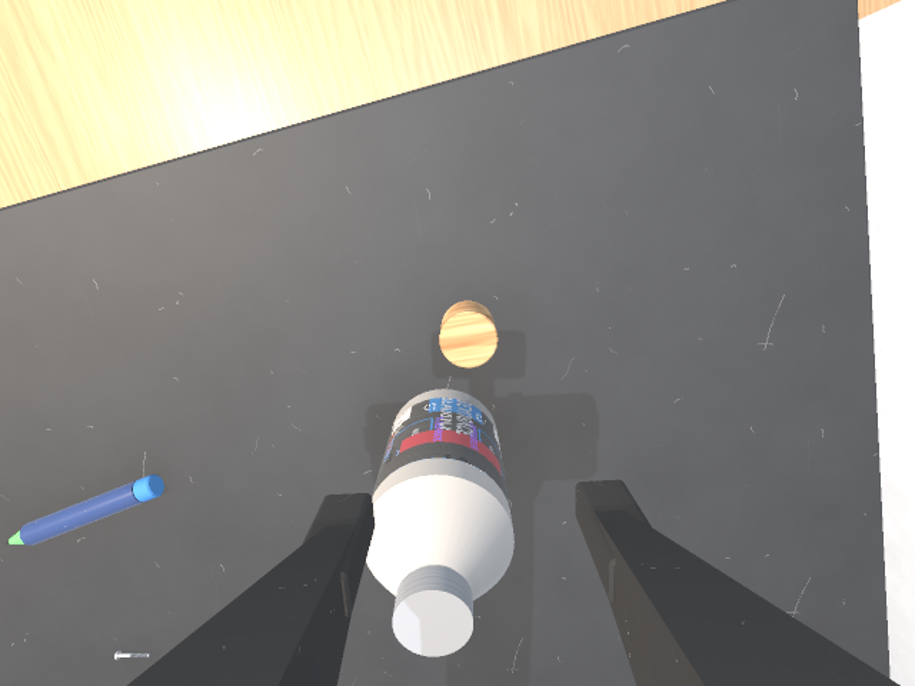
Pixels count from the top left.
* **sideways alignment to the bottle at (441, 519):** Left by 1.0cm.
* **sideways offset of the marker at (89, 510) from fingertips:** Left by 24.3cm.
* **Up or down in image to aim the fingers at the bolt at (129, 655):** Down.
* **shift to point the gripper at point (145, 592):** Left by 22.7cm, down by 21.2cm.
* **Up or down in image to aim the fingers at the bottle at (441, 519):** Down.
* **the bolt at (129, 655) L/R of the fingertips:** Left.
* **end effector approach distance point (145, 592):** 23.6cm.
